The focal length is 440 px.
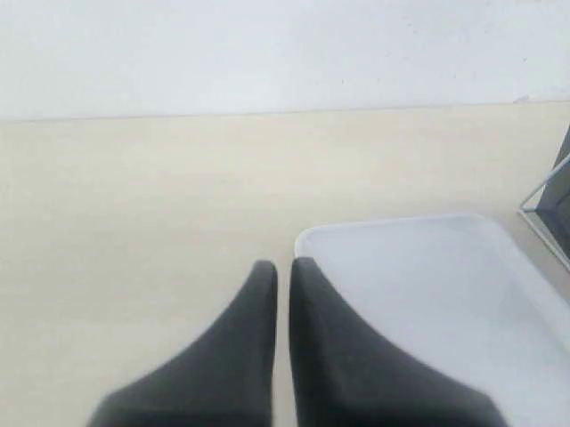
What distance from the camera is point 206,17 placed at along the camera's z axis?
61.5cm

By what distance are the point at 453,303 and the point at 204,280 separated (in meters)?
0.21

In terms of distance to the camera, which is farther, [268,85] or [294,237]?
[268,85]

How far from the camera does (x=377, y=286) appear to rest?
366 millimetres

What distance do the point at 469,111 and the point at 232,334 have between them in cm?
67.6

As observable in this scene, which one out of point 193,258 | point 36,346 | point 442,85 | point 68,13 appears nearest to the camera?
point 36,346

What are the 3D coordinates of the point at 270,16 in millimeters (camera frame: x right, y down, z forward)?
(-18, -247, 615)

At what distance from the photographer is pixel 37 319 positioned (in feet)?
1.17

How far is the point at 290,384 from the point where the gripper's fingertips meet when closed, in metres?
0.20

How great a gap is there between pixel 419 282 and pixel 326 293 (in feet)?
0.98

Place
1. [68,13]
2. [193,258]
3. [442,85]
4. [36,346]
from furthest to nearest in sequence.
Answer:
[442,85] → [68,13] → [193,258] → [36,346]

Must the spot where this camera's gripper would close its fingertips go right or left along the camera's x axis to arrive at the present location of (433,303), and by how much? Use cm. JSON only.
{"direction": "right", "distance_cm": 11.7}

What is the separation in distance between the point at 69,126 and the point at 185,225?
1.159 feet

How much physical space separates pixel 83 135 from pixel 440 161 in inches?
19.86

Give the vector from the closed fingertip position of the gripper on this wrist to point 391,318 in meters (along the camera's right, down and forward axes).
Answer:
(0.081, 0.064, 0.218)

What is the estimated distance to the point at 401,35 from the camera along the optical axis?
63.1 cm

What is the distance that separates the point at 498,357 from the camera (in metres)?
0.31

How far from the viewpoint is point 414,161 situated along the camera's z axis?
54.5 centimetres

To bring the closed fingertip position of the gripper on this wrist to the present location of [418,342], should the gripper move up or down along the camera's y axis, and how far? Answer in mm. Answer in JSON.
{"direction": "down", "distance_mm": 76}

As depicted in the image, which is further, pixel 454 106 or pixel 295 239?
pixel 454 106

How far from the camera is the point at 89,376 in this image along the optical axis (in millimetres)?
310

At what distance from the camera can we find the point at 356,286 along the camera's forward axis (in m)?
0.37

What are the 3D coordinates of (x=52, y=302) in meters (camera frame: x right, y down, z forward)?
(-0.195, 0.091, 0.373)

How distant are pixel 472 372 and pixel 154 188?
380mm

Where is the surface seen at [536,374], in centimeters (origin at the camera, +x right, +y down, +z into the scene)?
(16.9, 12.0, 29.5)

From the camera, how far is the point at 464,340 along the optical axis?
32.0cm

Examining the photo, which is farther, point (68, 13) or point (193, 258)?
point (68, 13)
